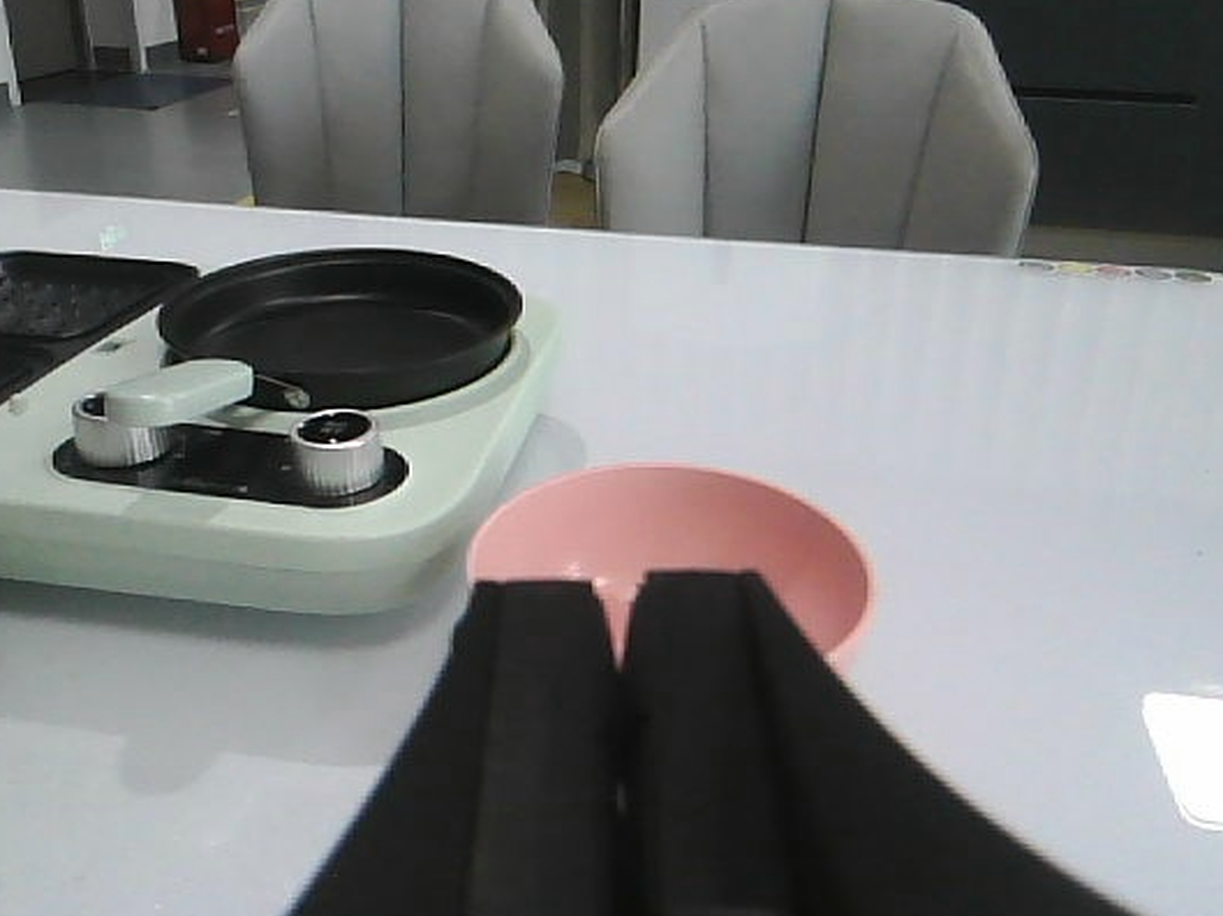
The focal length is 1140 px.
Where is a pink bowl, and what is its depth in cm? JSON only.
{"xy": [606, 526], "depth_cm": 42.4}
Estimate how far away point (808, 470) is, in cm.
55.7
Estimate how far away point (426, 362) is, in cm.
47.3
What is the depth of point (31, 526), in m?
0.400
